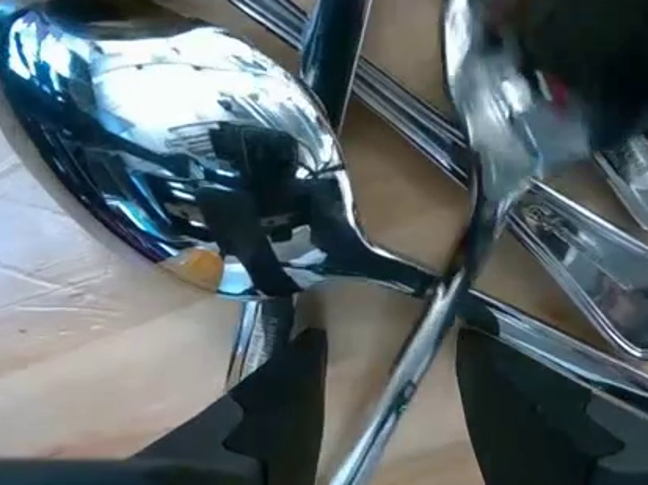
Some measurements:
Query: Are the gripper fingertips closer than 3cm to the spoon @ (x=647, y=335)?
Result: no
